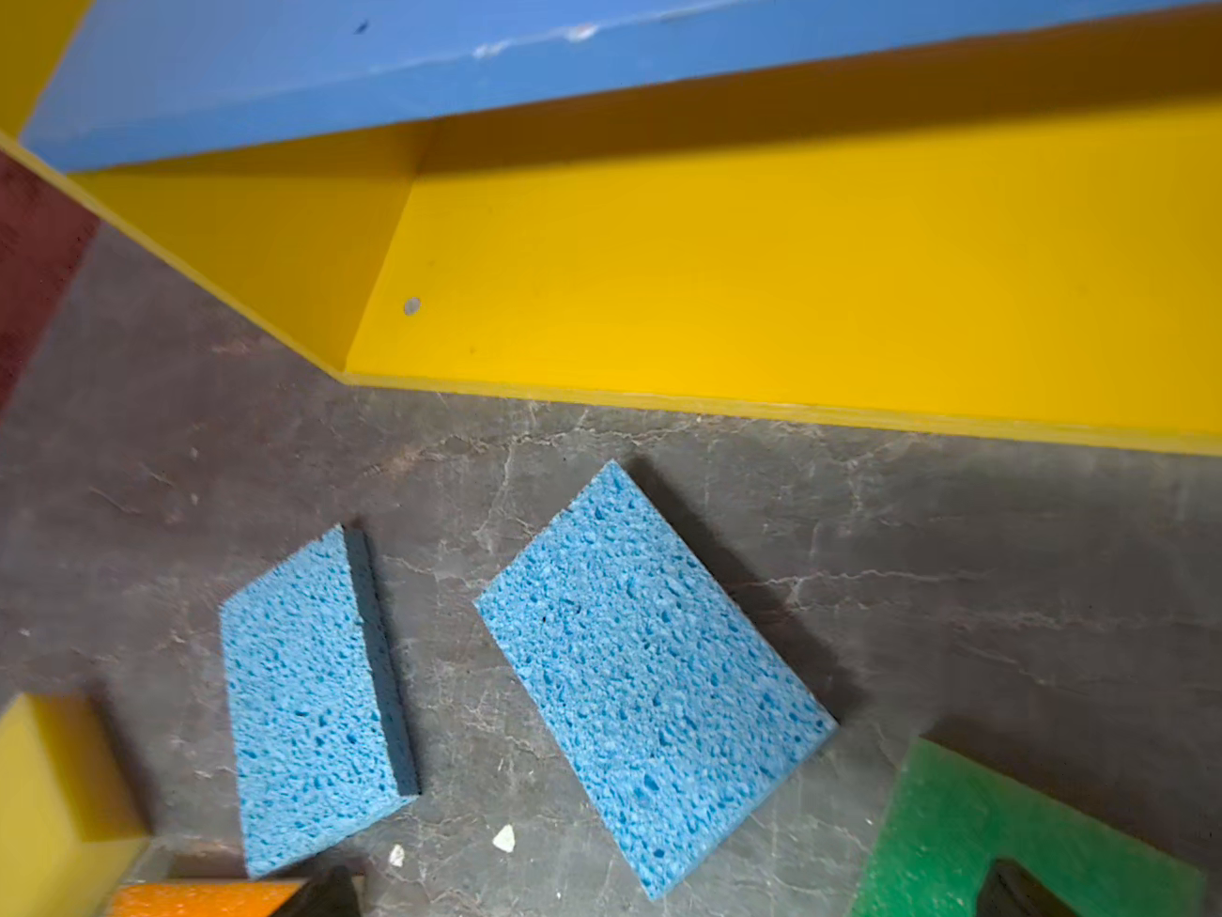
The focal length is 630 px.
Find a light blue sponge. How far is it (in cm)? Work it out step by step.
Position in the image: (683, 718)
Opposite edges: (524, 550), (747, 815)
Size in pixels = √((747 - 524)² + (815 - 550)²) = 346 px
Real size ≈ 12.1 cm
Distance = focal length × real size / size in pixels = 630 × 12.1 / 346 = 22.0 cm
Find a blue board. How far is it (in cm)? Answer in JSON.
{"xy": [182, 76], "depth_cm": 17.2}
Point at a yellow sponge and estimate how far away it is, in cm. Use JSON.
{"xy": [38, 831], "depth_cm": 27.6}
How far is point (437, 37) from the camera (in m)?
0.132
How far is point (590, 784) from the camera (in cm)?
21.2
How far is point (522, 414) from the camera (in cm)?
28.6
